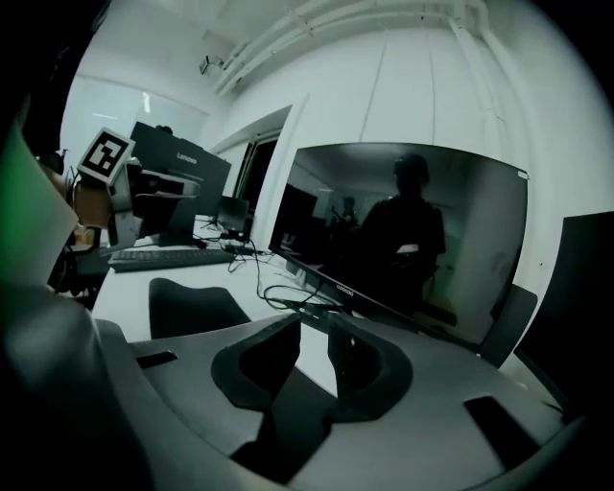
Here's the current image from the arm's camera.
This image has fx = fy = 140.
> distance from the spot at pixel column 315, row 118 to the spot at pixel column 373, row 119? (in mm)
366mm.
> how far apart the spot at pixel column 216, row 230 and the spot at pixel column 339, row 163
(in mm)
939mm.
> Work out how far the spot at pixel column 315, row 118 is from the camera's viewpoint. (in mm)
689mm.
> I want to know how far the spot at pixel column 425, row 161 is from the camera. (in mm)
222mm.
